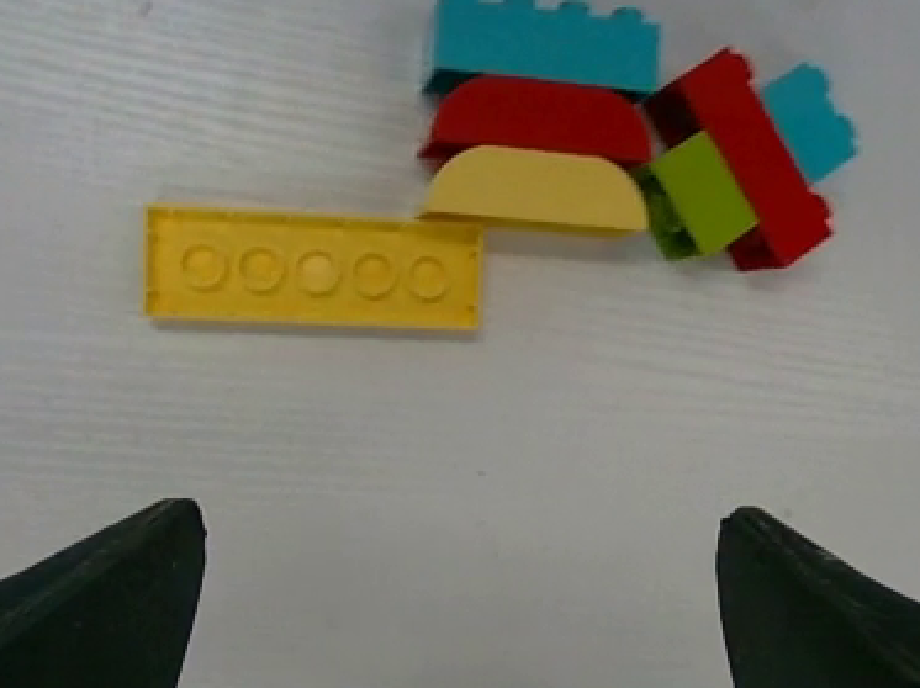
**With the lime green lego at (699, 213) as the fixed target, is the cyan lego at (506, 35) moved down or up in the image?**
down

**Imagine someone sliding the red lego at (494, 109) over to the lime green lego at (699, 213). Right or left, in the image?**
right

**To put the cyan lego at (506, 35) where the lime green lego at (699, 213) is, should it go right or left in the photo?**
right

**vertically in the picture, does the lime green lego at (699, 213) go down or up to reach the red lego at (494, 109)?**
up

